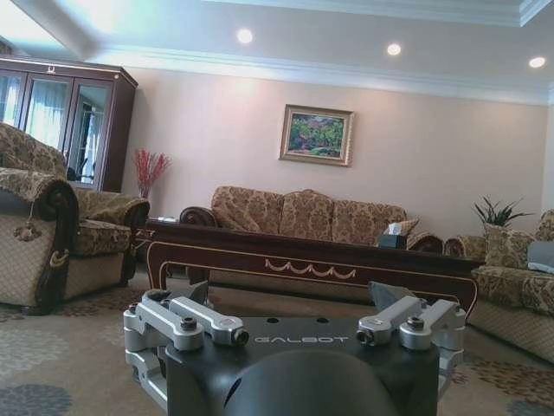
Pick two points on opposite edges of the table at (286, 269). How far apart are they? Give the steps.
Real size: about 164.0 cm
Endpoints: (147, 253), (476, 292)
Size in pixels = sqrt((476 - 147)^2 + (292 - 253)^2) = 331 px
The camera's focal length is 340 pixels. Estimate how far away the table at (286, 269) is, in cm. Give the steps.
Depth = focal length * real size / size in pixels = 340 * 164.0 / 331 = 168.5 cm
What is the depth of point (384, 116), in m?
3.859
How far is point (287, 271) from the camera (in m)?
1.688
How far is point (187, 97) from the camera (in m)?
3.964
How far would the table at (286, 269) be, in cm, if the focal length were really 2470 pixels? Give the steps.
Depth = focal length * real size / size in pixels = 2470 * 164.0 / 331 = 1223.8 cm
